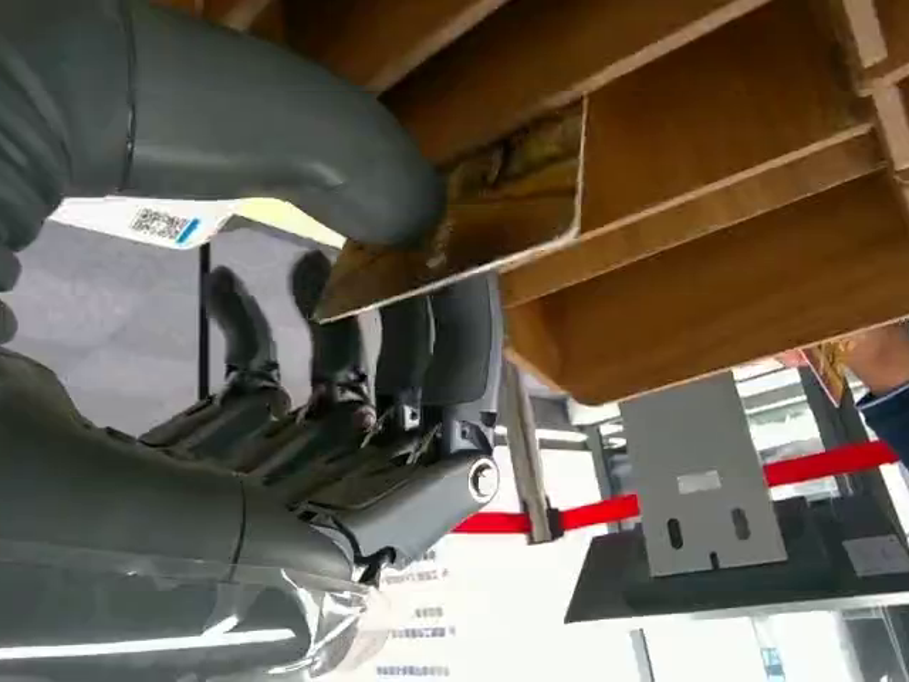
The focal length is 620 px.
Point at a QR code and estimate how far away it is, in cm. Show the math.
Position in the image: (155, 223)
Edges: (136, 219), (185, 230)
Span in the image = √((185 - 136)² + (230 - 219)²) = 50 px
True span ≈ 2.0 cm
Distance from the camera = focal length × true span / span in the image = 620 × 2.0 / 50 = 24.8 cm
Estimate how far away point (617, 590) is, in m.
0.951
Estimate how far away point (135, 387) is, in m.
2.749
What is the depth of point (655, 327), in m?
0.176
